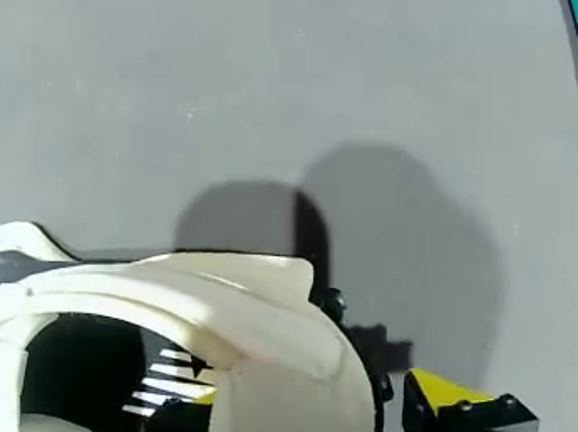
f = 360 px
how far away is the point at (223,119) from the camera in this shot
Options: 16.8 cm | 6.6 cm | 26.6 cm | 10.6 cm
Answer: 16.8 cm
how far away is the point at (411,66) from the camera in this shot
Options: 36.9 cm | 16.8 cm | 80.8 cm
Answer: 16.8 cm
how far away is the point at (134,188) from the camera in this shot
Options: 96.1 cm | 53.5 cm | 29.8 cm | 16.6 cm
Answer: 16.6 cm
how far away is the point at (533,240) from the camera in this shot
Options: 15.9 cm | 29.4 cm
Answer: 15.9 cm
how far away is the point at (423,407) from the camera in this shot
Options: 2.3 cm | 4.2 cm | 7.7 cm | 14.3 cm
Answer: 7.7 cm
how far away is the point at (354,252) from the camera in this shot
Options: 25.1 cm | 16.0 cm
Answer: 16.0 cm
